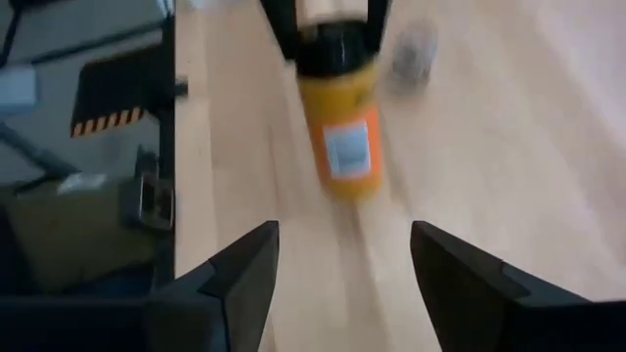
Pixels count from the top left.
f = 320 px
Please determine how far apart the point at (343, 260) and the spice jar near (344, 127) are. Use centimetres.
about 14.3 cm
Estimate, in the real 3D scene, the distance from the point at (376, 302) to the point at (434, 215). Use centimetres.
about 9.1 cm
The spice jar near (344, 127) — depth? Use centimetres.
about 18.1 cm
Which is more close to camera, the point at (320, 144) or the point at (609, 258)?
the point at (320, 144)
Compute the norm of the vector from the point at (609, 258) to the point at (320, 144). Use centimetres.
about 24.5 cm
